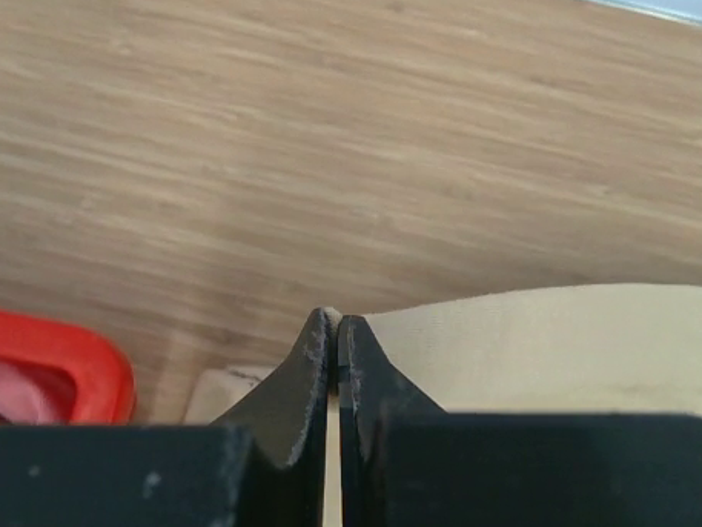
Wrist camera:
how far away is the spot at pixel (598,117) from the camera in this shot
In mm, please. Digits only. 296
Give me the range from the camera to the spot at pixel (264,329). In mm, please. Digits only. 267
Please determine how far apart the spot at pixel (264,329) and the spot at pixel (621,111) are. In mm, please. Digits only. 204
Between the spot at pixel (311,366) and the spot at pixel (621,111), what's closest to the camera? spot at pixel (311,366)
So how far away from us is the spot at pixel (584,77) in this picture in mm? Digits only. 301
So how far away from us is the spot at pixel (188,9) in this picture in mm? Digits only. 301
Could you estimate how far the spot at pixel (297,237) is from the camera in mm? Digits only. 277
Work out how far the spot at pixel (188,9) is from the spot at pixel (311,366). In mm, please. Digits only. 252
